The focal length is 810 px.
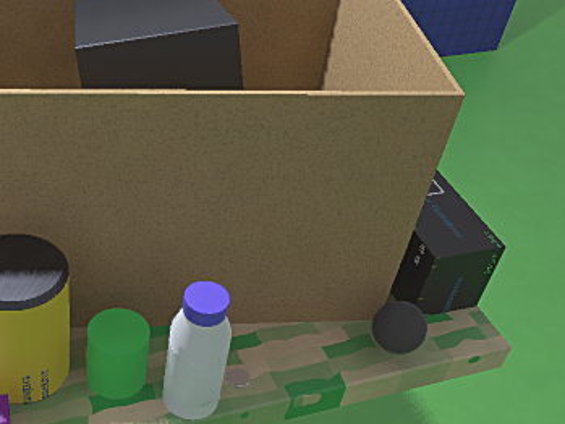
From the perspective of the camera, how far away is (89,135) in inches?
20.43

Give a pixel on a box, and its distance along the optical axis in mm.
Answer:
[157,42], 565 mm

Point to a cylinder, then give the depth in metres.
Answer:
[117, 353], 0.557 metres

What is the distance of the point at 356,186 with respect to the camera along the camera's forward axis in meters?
0.599

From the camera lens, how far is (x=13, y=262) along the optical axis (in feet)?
1.725

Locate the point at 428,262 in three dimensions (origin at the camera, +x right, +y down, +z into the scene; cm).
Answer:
(11.4, 4.2, 67.5)

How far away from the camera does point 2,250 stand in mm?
533

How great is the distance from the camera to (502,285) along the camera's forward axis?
5.594 ft

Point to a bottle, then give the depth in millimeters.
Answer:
[198, 351], 540 millimeters

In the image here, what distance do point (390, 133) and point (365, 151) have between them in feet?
0.068

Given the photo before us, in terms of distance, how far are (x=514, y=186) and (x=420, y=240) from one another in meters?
1.363

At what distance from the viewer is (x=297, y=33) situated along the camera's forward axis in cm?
80.1

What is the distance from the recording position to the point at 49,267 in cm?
52.9

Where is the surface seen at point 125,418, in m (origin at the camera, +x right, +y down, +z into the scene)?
(-0.114, 0.151, 0.577)

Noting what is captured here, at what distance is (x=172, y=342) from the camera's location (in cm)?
55.1
